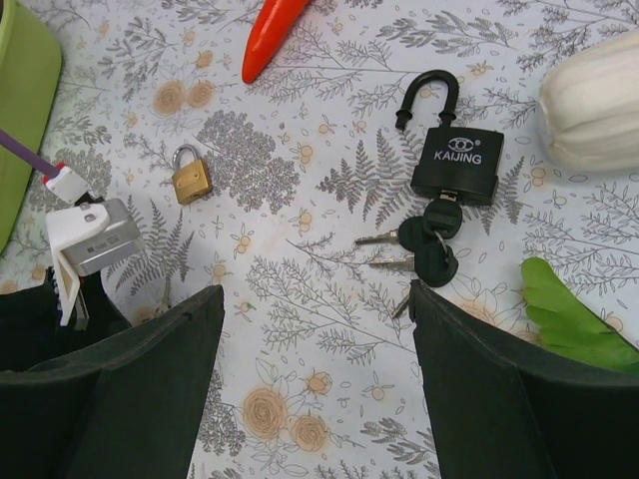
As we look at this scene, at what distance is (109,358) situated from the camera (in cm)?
7.8

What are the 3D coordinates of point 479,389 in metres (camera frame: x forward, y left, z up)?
(0.085, -0.035, -0.032)

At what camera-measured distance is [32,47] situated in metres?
0.437

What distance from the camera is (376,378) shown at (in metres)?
0.292

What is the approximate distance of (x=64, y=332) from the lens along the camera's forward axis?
0.764 feet

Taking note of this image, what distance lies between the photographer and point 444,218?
0.273 m

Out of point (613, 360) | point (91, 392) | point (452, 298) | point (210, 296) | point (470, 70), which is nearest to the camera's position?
point (91, 392)

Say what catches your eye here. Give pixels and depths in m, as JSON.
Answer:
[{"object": "small brass padlock", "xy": [190, 178], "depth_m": 0.371}, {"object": "white vegetable", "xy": [599, 100], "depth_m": 0.204}, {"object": "black padlock", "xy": [456, 160], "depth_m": 0.268}, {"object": "green leaf", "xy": [579, 323], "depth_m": 0.223}]

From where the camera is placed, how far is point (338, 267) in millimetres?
316

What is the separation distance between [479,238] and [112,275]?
13.90 inches

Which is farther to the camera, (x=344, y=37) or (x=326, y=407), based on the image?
(x=344, y=37)

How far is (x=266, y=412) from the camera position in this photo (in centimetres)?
31.9

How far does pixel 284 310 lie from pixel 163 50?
1.047ft

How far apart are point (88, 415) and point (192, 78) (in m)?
0.407

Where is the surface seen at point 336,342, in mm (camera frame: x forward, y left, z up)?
(307, -13, -77)

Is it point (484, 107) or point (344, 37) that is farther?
point (344, 37)

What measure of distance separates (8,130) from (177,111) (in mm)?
197

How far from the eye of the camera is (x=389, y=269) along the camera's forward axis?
301mm
